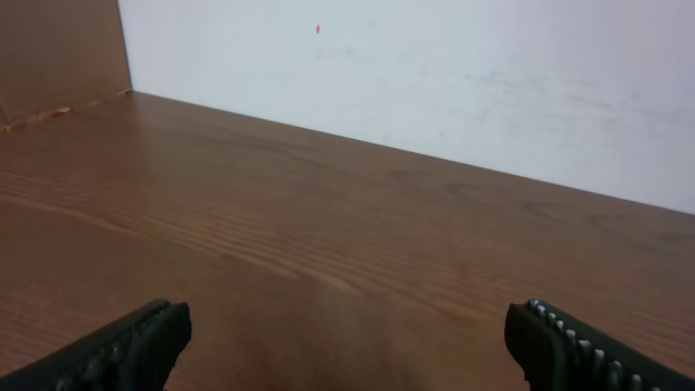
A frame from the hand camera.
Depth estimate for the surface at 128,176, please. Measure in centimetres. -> 42.7cm
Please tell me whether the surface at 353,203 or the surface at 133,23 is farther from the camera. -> the surface at 133,23
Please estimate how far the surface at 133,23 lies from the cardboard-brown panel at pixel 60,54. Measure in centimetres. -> 13.2cm
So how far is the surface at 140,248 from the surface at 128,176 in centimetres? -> 14.2cm
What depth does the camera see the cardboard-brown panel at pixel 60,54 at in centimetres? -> 53.3cm
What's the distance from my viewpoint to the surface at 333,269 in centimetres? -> 34.4cm
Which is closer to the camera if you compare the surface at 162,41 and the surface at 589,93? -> the surface at 589,93
